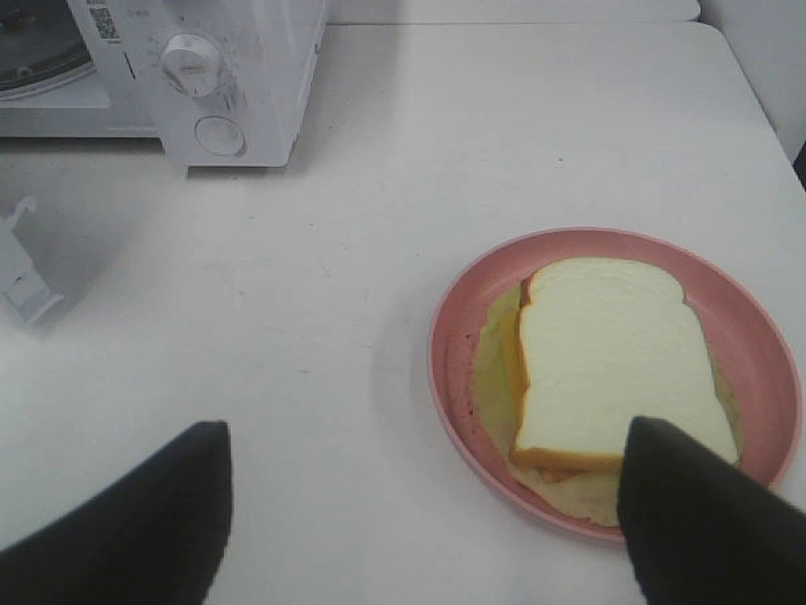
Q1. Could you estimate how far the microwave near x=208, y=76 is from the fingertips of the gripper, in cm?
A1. About 39.6 cm.

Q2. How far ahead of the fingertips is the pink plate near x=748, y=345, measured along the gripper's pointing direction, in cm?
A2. Estimated 26.8 cm.

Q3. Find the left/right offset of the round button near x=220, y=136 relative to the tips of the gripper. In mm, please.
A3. That's 145 mm left.

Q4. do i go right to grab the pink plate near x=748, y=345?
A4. yes

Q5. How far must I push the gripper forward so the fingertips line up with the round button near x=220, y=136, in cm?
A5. Something like 41.1 cm.

